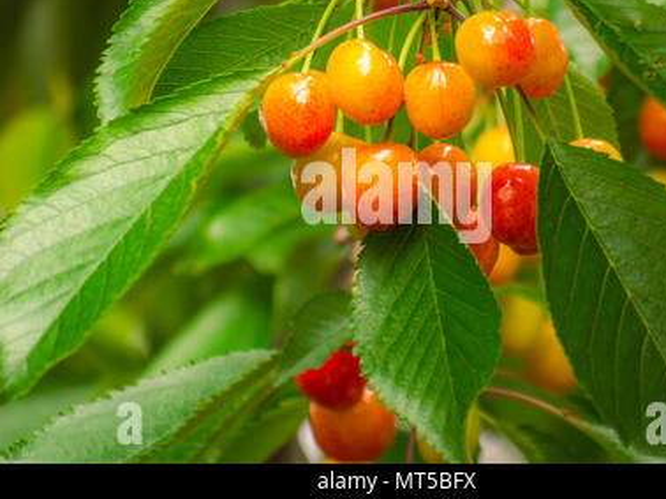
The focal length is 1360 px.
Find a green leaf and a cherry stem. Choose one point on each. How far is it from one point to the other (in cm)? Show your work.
Green leaf: pixel (651, 307), depth: about 28.9 cm
Cherry stem: pixel (353, 25), depth: about 29.6 cm
Offset in the image plane: about 8.8 cm
Depth offset = 29.6 - 28.9 = 0.7 cm
Straight-line distance = sqrt(offset in the image plane^2 + depth offset^2) = sqrt(8.8^2 + 0.7^2) = 8.8 cm
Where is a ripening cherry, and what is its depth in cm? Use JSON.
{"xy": [513, 207], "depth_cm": 30.4}
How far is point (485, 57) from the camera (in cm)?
29.2
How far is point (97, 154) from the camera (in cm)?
27.4
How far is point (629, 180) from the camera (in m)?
0.30
